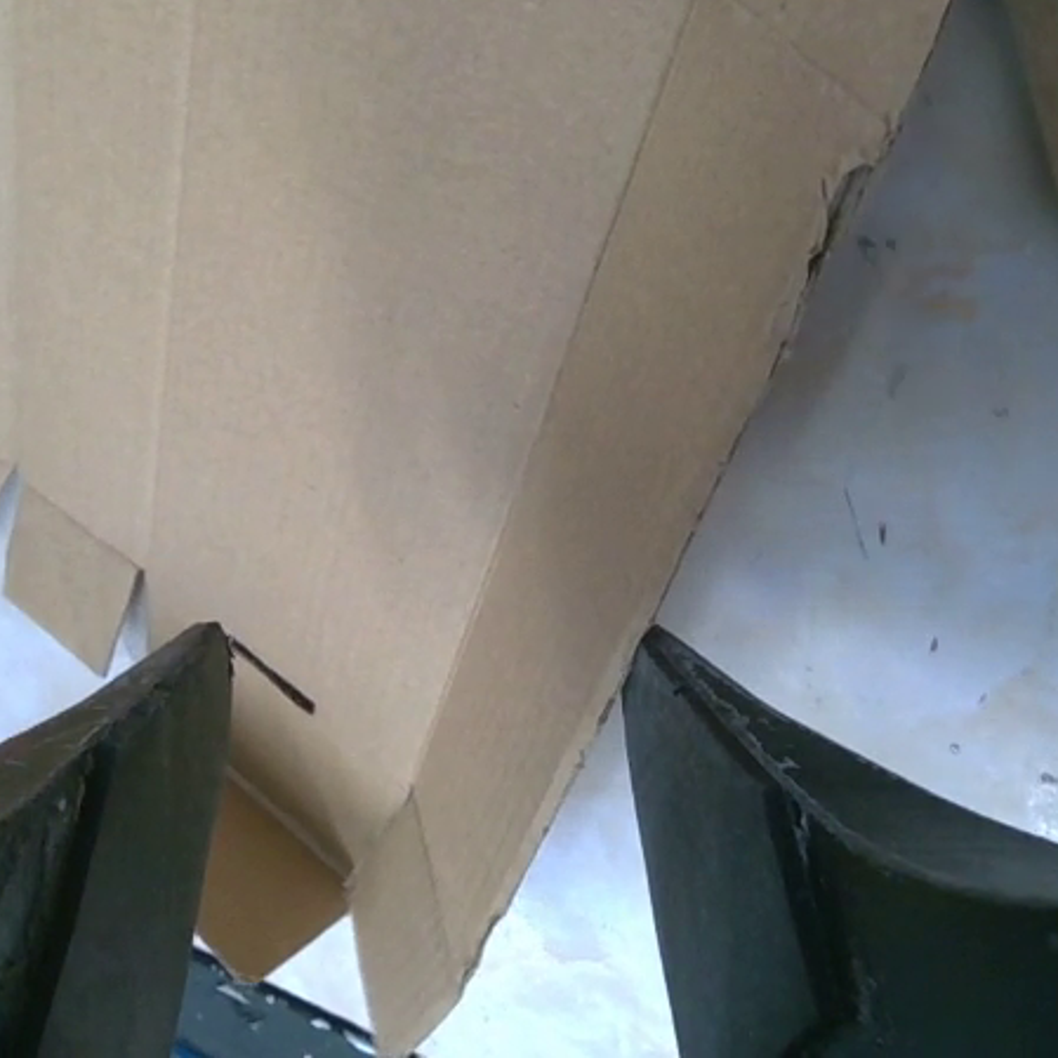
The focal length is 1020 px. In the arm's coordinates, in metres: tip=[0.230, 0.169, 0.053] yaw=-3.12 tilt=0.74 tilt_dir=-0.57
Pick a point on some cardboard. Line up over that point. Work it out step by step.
Cardboard: pixel (288, 234)
Where the gripper would land: (541, 552)
Offset right in the picture ≈ -0.058 m
Offset up in the picture ≈ 0.044 m
Picture right, in the arm's axes = (cos(yaw), sin(yaw)) = (cos(-3.12), sin(-3.12)) = (-1.000, -0.022)
Picture up, in the arm's axes = (-sin(yaw), cos(yaw)) = (0.022, -1.000)
Move = offset right · picture right + offset up · picture up = -0.058 · (-1.000, -0.022) + 0.044 · (0.022, -1.000) = (0.059, -0.043) m
Target = tip + move = (0.230, 0.169) + (0.059, -0.043) = (0.289, 0.126) m
Distance to move = √(0.059² + (-0.043)²) = 0.073 m
Lined up before moving (within 0.02 m)? 0.073 ≥ 0.02, so no
